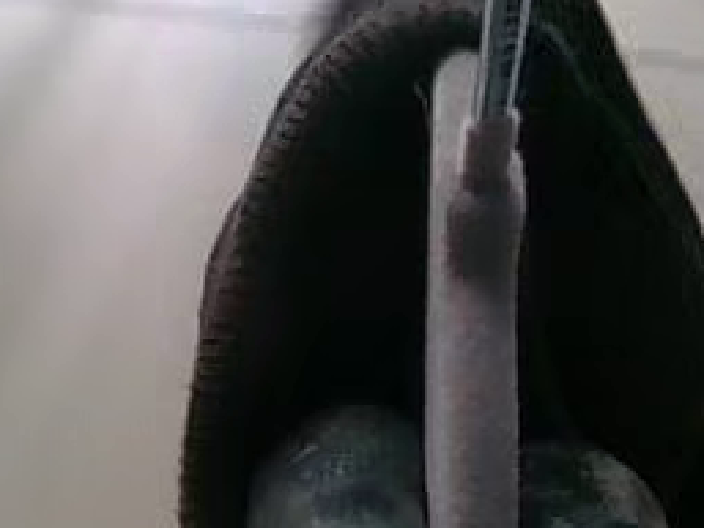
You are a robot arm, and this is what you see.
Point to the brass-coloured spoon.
No brass-coloured spoon in this image
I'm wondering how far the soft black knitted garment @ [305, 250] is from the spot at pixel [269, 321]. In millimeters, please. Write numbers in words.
Seven millimetres
